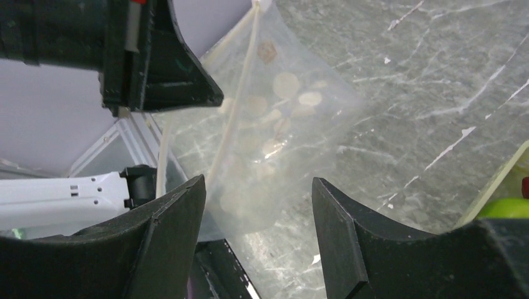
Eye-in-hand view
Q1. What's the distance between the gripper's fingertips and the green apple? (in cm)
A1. 33.6cm.

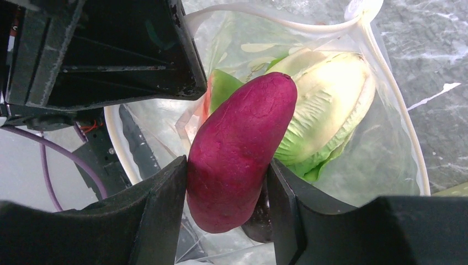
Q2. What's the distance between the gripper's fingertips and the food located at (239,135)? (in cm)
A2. 3.7cm.

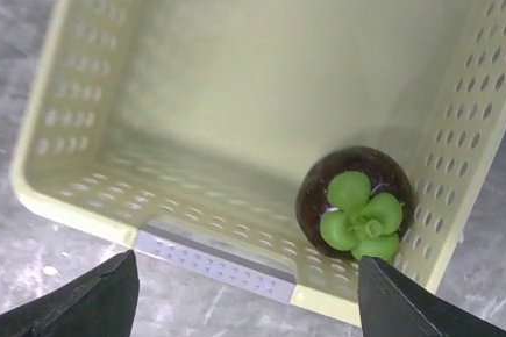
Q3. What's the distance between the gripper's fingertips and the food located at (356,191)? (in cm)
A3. 12.0cm.

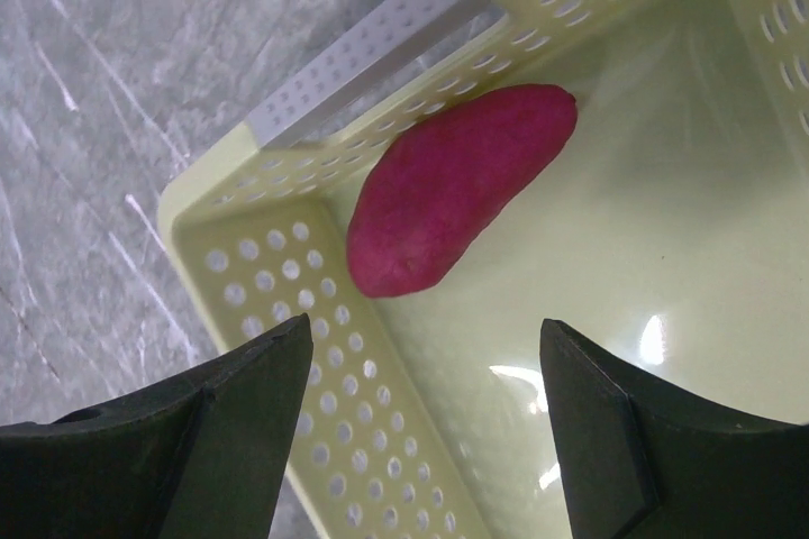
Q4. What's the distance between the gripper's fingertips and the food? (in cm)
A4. 5.9cm.

